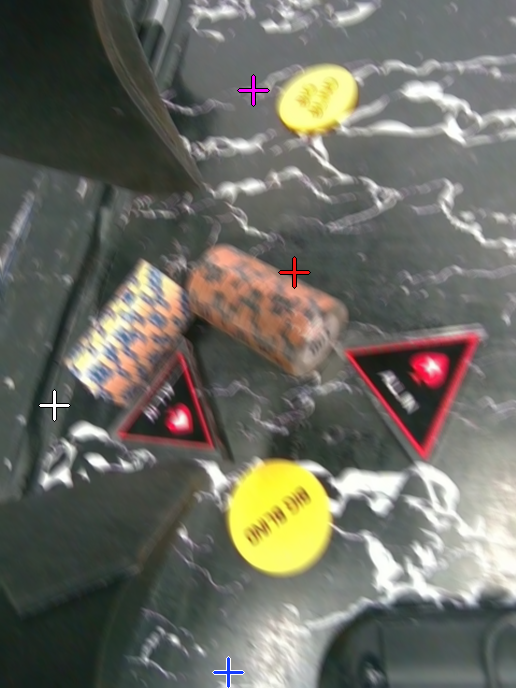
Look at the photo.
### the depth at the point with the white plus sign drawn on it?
283 mm

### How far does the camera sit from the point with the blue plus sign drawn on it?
200 mm

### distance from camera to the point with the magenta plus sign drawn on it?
311 mm

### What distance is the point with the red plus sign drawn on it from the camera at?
253 mm

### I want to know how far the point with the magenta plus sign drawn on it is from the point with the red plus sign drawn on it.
147 mm

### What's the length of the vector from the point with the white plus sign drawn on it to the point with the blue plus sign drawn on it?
173 mm

